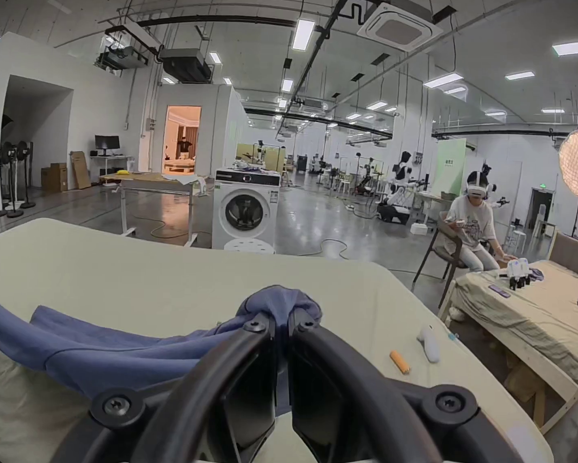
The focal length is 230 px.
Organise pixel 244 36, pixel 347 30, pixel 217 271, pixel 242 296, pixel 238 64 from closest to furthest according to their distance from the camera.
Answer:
pixel 242 296 → pixel 217 271 → pixel 347 30 → pixel 244 36 → pixel 238 64

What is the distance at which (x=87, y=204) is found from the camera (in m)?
2.972

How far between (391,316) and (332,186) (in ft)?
23.949

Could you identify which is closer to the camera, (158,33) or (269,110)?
(158,33)

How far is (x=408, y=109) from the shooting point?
5672 mm

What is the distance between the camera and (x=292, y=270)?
35.43 inches

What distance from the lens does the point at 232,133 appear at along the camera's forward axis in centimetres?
673.1

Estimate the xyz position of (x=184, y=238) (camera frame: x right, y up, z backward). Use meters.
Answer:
(-1.182, -0.095, -2.440)

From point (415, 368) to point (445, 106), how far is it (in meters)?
11.360

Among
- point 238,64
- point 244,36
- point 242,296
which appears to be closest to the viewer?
point 242,296

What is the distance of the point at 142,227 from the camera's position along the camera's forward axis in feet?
8.309

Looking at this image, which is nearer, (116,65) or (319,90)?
(116,65)

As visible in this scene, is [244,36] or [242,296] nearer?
[242,296]

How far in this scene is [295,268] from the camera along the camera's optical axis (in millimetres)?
918

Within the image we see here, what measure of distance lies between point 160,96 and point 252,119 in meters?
3.350

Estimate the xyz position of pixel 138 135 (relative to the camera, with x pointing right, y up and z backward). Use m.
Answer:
(-4.199, 2.580, -5.126)

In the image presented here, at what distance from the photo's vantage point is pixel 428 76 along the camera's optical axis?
527.3cm

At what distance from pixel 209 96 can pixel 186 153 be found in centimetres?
197.4

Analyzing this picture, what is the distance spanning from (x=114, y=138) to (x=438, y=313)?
7015 mm

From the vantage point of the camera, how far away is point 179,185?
1.796m

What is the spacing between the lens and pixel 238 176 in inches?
76.02

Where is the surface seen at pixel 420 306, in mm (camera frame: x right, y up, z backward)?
(474, -279, -724)

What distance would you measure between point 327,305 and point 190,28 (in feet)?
27.922
